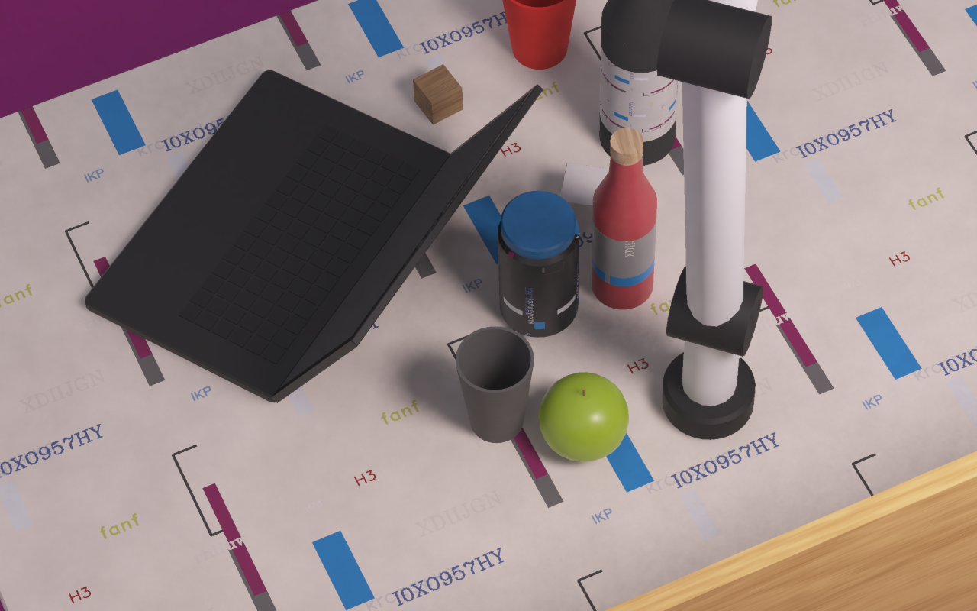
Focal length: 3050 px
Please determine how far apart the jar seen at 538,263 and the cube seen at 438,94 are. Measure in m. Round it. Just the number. 0.3
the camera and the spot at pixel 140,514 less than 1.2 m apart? No.
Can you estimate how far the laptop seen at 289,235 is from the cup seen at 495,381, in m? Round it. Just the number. 0.3
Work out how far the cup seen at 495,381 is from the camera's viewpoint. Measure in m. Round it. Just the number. 2.9
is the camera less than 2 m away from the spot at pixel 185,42 No.
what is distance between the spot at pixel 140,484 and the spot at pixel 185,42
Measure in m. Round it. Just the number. 1.4
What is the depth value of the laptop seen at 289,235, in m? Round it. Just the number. 3.0
